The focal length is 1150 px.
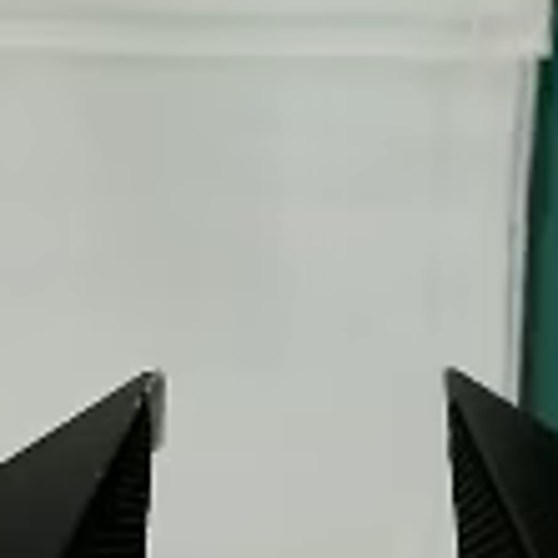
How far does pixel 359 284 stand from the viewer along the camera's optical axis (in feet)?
1.163

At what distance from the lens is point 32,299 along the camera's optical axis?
39.0 centimetres

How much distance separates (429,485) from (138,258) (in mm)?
119

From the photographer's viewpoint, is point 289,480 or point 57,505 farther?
point 289,480

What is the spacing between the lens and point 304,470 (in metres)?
0.383

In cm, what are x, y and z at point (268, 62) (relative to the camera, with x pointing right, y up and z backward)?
(-0.3, 6.4, -33.8)

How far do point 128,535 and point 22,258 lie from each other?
0.252 metres

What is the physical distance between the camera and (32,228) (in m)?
0.381

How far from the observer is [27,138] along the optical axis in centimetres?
37.0

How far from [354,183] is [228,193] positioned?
0.131 ft

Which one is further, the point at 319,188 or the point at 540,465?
the point at 319,188

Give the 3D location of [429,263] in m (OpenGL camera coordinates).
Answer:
(0.045, 0.005, -0.347)

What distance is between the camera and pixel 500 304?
0.345m

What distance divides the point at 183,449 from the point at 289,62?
13.9 cm

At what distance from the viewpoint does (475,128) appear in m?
0.329

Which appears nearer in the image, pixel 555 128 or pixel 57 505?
pixel 57 505

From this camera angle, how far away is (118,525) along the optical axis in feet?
0.464

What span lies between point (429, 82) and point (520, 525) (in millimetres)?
210

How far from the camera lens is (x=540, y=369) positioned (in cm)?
35.0

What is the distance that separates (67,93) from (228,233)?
0.222 ft

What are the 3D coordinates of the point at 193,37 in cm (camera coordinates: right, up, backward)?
(-2.6, 7.2, -34.2)
